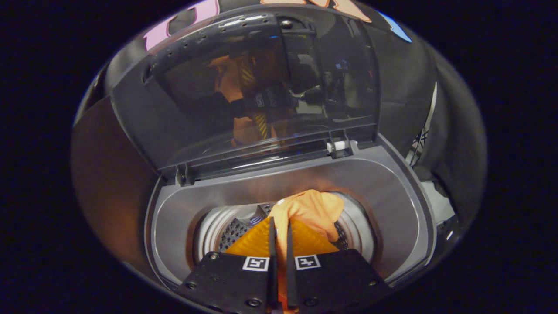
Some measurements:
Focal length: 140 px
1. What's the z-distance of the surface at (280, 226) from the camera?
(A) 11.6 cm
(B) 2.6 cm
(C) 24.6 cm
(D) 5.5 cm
A
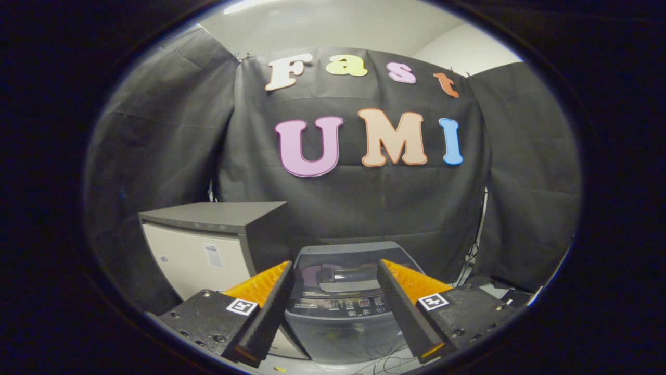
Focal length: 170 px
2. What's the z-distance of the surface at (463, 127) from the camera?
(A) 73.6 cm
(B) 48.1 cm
A
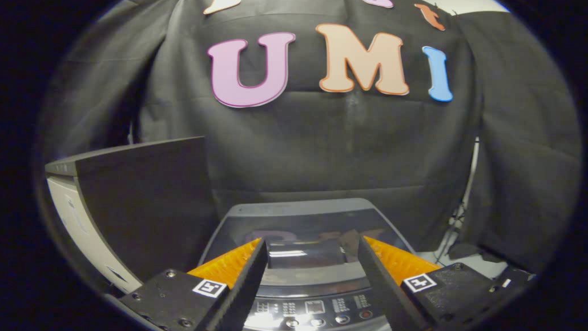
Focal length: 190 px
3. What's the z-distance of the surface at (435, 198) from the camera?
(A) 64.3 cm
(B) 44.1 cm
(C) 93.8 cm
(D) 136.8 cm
A
